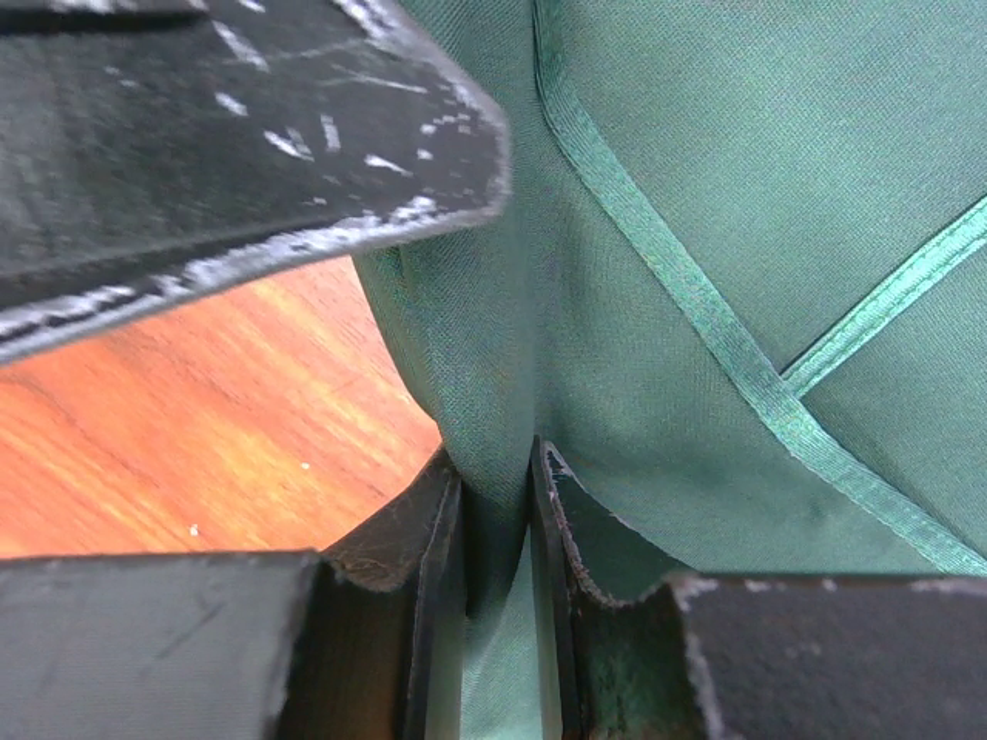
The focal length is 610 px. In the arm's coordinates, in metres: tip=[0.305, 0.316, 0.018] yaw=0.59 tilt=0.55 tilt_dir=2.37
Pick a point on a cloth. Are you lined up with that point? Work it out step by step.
Cloth: at (742, 173)
Going straight down, the gripper lands at: (500, 452)
Error right in the picture ≈ 0.050 m
Error up in the picture ≈ 0.065 m
Picture right, in the arm's axes = (cos(yaw), sin(yaw)) = (cos(0.59), sin(0.59)) = (0.831, 0.556)
Picture up, in the arm's axes = (-sin(yaw), cos(yaw)) = (-0.556, 0.831)
Move = error right × picture right + error up × picture up = 0.050 × (0.831, 0.556) + 0.065 × (-0.556, 0.831) = (0.005, 0.082) m
Target = tip + move = (0.305, 0.316) + (0.005, 0.082) = (0.310, 0.398) m
Distance to move = √(0.005² + 0.082²) = 0.082 m
Lined up (within 0.02 m)? 0.082 ≥ 0.02, so no
